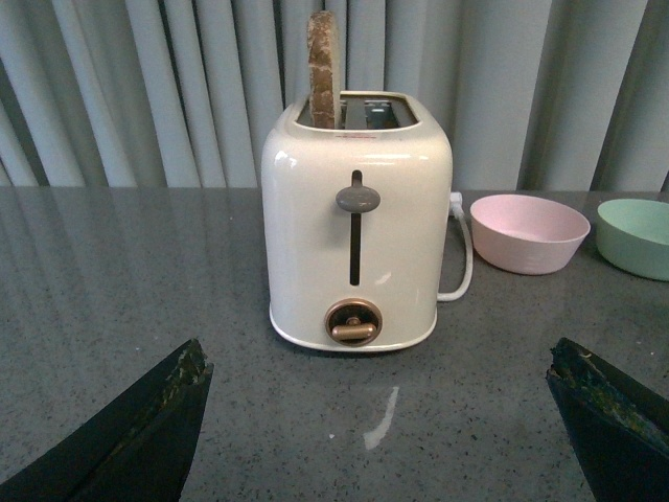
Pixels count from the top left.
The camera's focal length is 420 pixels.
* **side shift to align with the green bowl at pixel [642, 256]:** 289 mm right.
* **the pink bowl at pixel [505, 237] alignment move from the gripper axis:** 155 mm right, then 113 mm down.
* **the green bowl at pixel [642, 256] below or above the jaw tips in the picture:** Above.
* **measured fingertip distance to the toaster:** 133 mm.
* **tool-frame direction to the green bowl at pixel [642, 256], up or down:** Down.
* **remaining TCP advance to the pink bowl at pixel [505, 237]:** 275 mm.
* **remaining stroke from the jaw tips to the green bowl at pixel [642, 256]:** 267 mm.
